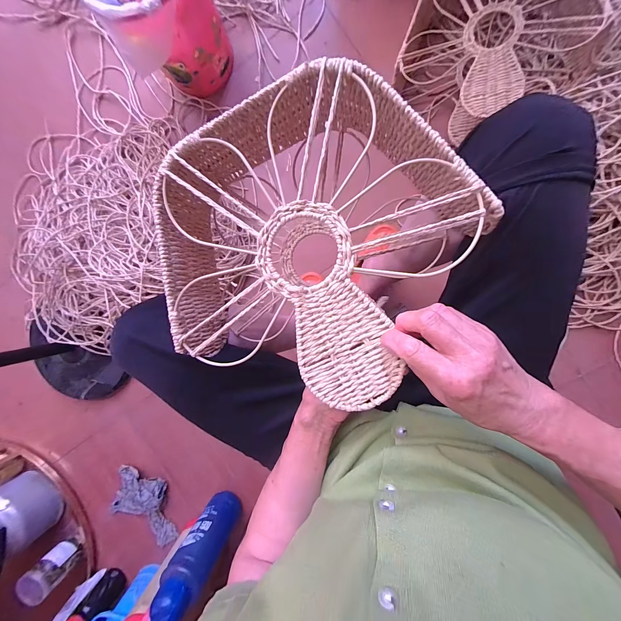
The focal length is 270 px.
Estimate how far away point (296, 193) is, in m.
0.28
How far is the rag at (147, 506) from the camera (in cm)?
88.5
